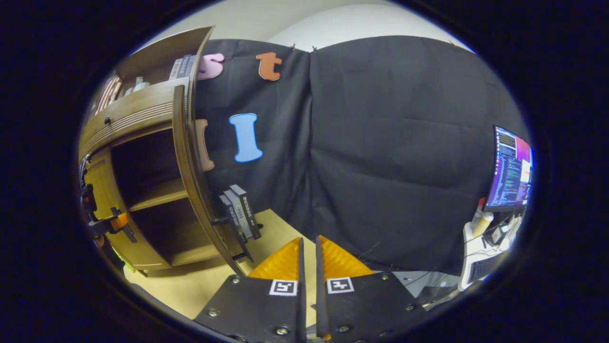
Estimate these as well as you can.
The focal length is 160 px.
pixel <230, 176> distance to camera ... 82.0 cm
pixel <265, 196> depth ... 98.6 cm
depth to pixel <296, 132> ... 103.2 cm
nearest pick (pixel <406, 253>, pixel <255, 275>) ... pixel <255, 275>
Euclidean distance pixel <406, 253> to pixel <245, 98> ... 151.0 cm
pixel <245, 98> z distance from camera ... 77.4 cm
viewer distance to pixel <288, 237> ... 69.6 cm
